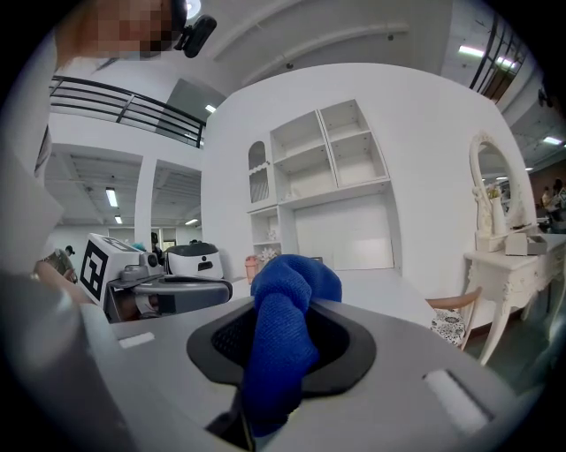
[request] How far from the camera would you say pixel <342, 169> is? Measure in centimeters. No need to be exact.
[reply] 92cm from the camera.
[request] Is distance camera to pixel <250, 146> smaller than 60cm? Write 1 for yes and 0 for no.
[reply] 0
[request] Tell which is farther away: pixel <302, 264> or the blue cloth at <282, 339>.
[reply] Probably pixel <302, 264>.
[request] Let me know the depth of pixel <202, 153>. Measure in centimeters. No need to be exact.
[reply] The camera is 198cm from pixel <202, 153>.
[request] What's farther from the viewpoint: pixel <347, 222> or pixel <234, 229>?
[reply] Pixel <234, 229> is farther.
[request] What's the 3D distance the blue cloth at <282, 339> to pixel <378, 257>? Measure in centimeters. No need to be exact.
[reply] 96cm
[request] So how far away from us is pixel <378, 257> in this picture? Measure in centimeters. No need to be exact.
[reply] The camera is 78cm from pixel <378, 257>.
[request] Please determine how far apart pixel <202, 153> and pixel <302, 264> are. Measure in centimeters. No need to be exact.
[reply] approx 277cm
